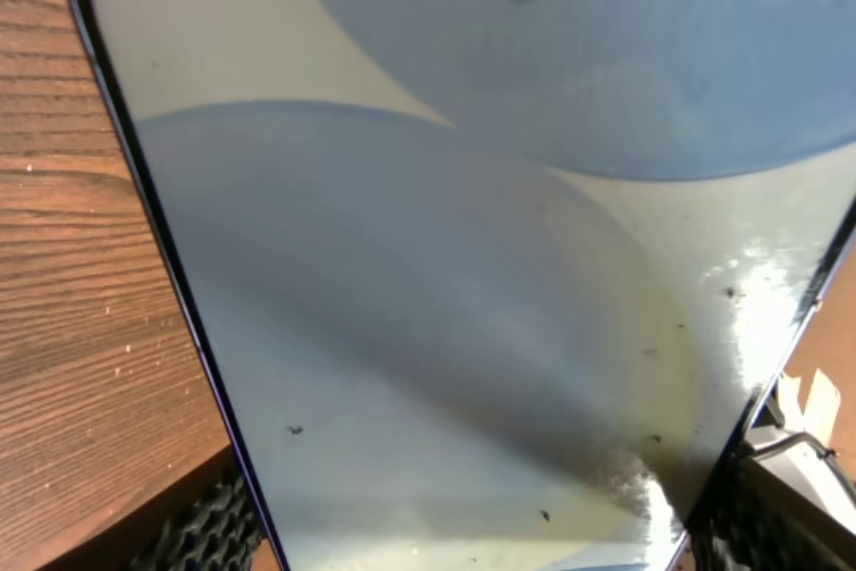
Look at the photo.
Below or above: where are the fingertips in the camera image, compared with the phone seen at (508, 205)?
below

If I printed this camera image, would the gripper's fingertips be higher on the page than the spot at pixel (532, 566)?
yes

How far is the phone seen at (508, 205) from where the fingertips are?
around 0.055m

